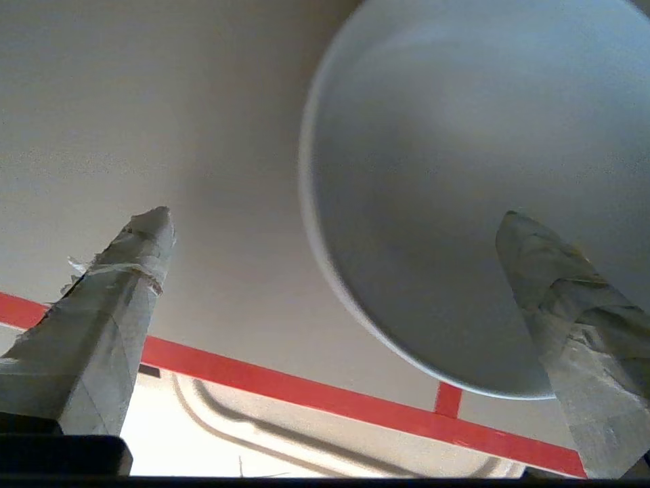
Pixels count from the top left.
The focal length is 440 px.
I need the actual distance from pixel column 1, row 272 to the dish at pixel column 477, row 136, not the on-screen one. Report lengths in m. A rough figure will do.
0.16 m
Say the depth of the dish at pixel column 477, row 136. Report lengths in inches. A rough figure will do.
6 in
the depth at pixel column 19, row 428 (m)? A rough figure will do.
0.06 m
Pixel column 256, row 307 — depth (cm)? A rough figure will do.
15 cm
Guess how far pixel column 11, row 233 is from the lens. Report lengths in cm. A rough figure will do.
14 cm
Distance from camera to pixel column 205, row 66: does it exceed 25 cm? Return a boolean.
false
